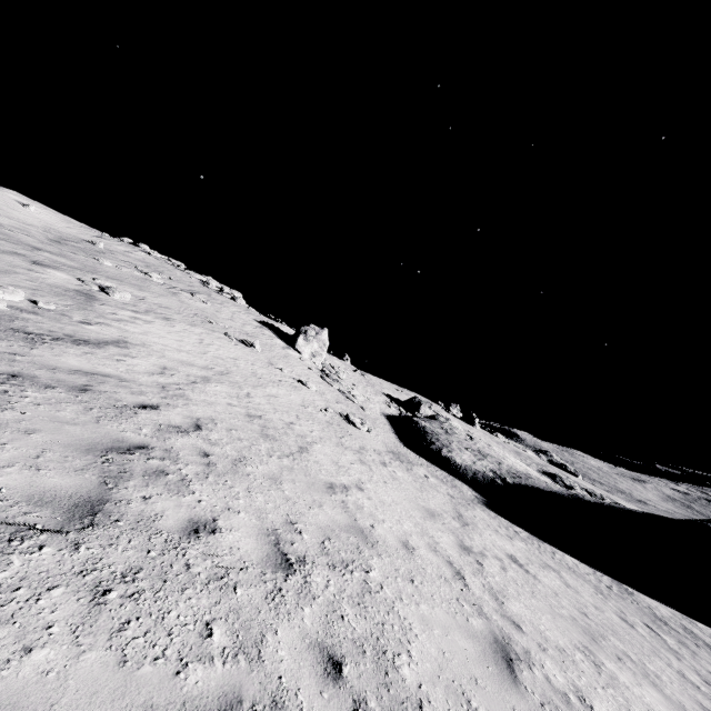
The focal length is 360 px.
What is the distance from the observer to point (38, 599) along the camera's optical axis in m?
2.48

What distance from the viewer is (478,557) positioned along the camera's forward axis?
8492 mm

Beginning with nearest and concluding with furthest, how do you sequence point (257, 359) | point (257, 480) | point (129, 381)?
1. point (257, 480)
2. point (129, 381)
3. point (257, 359)

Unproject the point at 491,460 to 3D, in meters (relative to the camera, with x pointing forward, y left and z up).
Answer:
(23.97, -9.18, -7.08)

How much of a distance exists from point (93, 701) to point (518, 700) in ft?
13.4

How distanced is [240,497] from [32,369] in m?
4.88

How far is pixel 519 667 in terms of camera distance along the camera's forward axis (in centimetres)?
450

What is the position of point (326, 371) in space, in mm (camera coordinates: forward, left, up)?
(28672, 2374, -1299)

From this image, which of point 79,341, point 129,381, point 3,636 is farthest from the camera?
point 79,341

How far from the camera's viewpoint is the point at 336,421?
17.7 metres

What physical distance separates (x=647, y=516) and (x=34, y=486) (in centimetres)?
2581

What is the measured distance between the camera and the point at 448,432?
2770 cm

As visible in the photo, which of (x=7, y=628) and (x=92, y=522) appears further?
(x=92, y=522)

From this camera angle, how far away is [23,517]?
123 inches

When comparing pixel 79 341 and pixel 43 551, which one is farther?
pixel 79 341

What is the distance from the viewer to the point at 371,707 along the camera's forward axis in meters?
2.89

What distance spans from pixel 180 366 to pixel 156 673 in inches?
437

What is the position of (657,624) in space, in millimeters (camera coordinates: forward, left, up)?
(11508, -9764, -8721)

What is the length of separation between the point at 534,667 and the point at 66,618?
543cm

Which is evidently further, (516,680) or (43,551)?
(516,680)

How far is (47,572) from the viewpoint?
271 centimetres

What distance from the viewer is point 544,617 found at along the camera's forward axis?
675 centimetres

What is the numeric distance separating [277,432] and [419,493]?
5.39m
